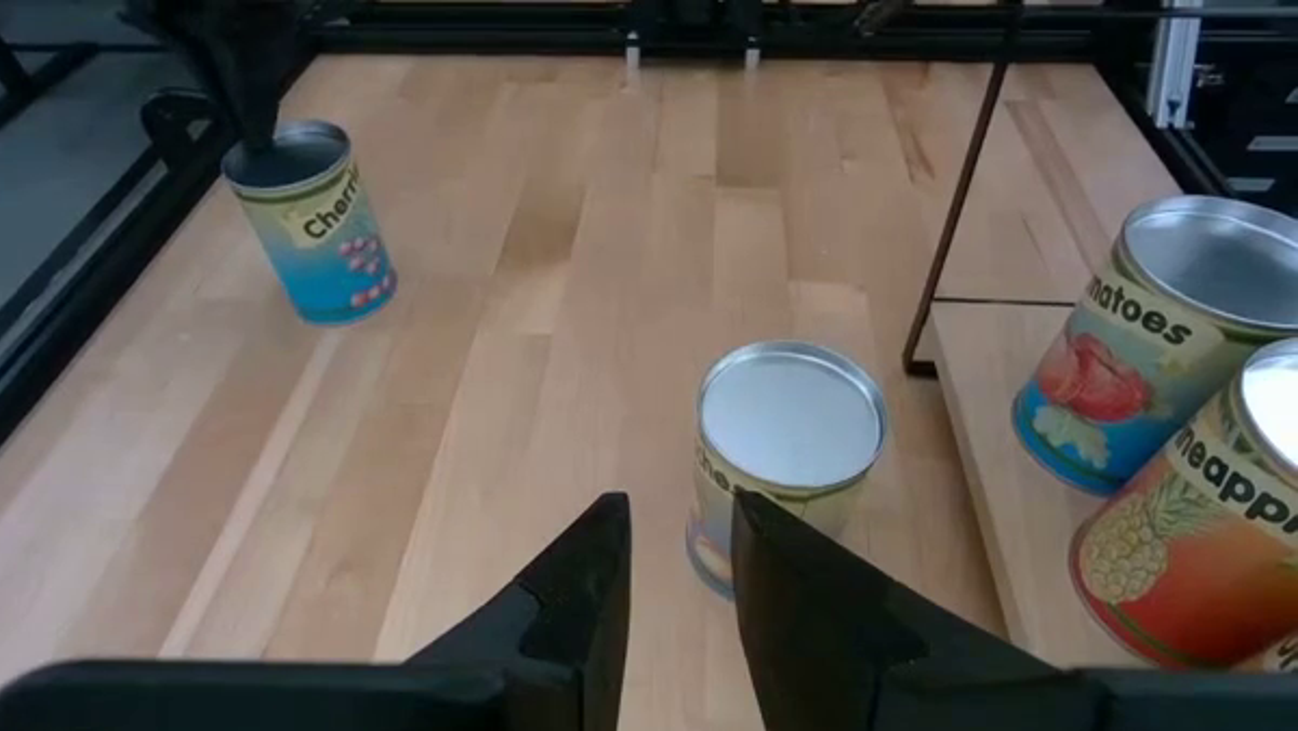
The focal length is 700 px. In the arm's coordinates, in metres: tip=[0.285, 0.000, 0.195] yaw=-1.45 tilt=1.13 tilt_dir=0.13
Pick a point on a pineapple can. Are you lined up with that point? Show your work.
Pineapple can: pixel (1212, 520)
Where the gripper would land, going straight down: below the picture
Gap right in the picture ≈ 0.162 m
Gap up in the picture ≈ 0.053 m
Picture right, in the arm's axes = (cos(yaw), sin(yaw)) = (cos(-1.45), sin(-1.45)) = (0.121, -0.993)
Picture up, in the arm's axes = (-sin(yaw), cos(yaw)) = (0.993, 0.121)
Move = gap right × picture right + gap up × picture up = 0.162 × (0.121, -0.993) + 0.053 × (0.993, 0.121) = (0.072, -0.154) m
New position = tip + move = (0.285, 0.000) + (0.072, -0.154) = (0.357, -0.154) m
Distance to move = √(0.072² + (-0.154)²) = 0.170 m
Lined up (within 0.02 m)? 0.170 ≥ 0.02, so no
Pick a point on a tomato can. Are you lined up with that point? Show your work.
Tomato can: pixel (1126, 357)
Where the gripper would land, going straight down: below the picture
Gap right in the picture ≈ 0.167 m
Gap up in the picture ≈ 0.117 m
Picture right, in the arm's axes = (cos(yaw), sin(yaw)) = (cos(-1.45), sin(-1.45)) = (0.121, -0.993)
Picture up, in the arm's axes = (-sin(yaw), cos(yaw)) = (0.993, 0.121)
Move = gap right × picture right + gap up × picture up = 0.167 × (0.121, -0.993) + 0.117 × (0.993, 0.121) = (0.136, -0.152) m
New position = tip + move = (0.285, 0.000) + (0.136, -0.152) = (0.421, -0.152) m
Distance to move = √(0.136² + (-0.152)²) = 0.204 m
Lined up (within 0.02 m)? 0.204 ≥ 0.02, so no
